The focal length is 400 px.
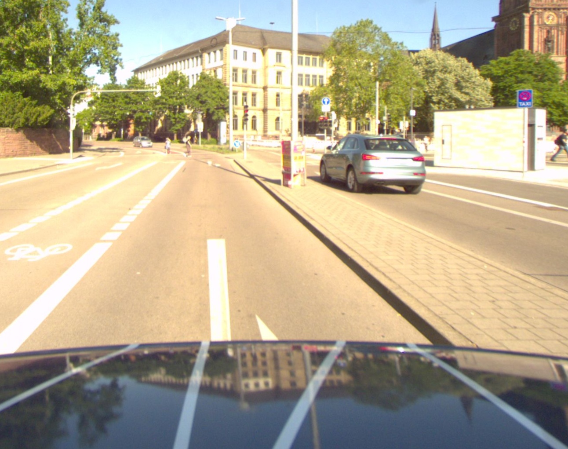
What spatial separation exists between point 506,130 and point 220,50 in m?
63.8

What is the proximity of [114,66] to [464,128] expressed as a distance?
27.5 meters

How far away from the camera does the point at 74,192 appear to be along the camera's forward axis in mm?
11670

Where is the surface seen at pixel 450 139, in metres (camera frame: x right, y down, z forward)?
(7.86, -4.29, 20.98)

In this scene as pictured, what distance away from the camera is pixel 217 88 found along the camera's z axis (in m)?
63.8

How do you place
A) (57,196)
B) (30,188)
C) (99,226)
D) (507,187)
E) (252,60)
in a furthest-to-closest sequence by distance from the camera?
(252,60) → (507,187) → (30,188) → (57,196) → (99,226)

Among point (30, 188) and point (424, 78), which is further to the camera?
point (424, 78)

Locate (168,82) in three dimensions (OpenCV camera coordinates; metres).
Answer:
(-22.72, -27.56, 72.85)

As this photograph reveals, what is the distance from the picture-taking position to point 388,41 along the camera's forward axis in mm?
63436

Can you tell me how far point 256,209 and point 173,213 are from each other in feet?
6.21

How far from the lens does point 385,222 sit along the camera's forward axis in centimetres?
796

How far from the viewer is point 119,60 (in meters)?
30.7

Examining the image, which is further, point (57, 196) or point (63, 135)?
point (63, 135)

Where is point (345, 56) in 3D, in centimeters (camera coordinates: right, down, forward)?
(977, -2680, 6337)

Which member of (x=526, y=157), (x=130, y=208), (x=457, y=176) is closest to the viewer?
(x=130, y=208)

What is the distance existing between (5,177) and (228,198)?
12360 mm

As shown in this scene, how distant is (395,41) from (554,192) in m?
59.5

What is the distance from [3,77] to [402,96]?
58.3m

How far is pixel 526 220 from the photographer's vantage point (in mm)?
9285

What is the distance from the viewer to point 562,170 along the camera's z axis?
2133cm

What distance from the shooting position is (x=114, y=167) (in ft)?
69.5

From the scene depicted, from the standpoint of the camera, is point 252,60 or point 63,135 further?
point 252,60

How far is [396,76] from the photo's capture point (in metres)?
63.3
